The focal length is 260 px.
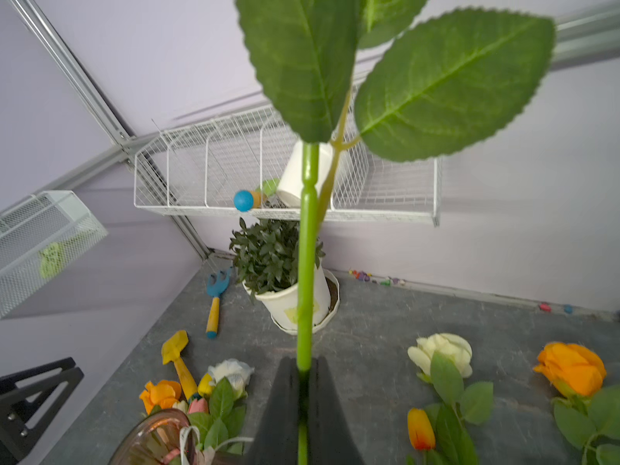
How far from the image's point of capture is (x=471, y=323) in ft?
1.553

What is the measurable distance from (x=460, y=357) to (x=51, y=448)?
32.67 inches

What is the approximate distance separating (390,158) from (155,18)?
54.3 cm

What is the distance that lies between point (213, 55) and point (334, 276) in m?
0.483

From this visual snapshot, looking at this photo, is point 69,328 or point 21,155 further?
point 69,328

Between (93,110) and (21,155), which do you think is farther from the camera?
(93,110)

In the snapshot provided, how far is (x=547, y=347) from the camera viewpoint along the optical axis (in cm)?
37.9

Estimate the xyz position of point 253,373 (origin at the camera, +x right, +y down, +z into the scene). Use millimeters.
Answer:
(-110, 252, 503)

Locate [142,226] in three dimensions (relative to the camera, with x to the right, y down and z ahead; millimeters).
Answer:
(-484, -16, 727)

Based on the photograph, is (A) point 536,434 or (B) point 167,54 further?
(B) point 167,54

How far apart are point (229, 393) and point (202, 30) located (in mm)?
560

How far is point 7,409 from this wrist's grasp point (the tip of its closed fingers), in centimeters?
37.3

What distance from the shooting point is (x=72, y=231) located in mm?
483

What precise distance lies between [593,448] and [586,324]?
18.3 centimetres

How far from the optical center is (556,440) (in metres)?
0.345

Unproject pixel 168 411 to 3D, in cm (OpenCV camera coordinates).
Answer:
(-15.5, 18.2, 28.1)

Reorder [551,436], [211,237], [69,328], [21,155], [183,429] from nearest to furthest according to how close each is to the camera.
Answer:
[183,429], [551,436], [21,155], [69,328], [211,237]

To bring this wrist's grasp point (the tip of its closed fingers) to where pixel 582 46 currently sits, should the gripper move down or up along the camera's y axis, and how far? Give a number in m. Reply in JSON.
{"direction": "up", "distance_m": 0.202}

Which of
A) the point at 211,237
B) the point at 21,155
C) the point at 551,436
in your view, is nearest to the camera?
the point at 551,436

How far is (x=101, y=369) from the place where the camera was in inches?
25.54

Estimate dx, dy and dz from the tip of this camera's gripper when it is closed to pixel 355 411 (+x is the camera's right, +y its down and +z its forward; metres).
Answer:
(0.076, 0.219, 0.332)

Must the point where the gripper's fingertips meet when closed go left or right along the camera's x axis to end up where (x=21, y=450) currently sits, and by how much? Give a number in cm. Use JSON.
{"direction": "left", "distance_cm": 29.6}

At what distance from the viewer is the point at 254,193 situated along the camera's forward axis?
0.355 meters

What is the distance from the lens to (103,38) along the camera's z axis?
49.4 centimetres

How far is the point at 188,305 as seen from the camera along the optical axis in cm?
72.7

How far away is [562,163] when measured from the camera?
0.329 m

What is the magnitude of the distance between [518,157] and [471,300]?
0.865 feet
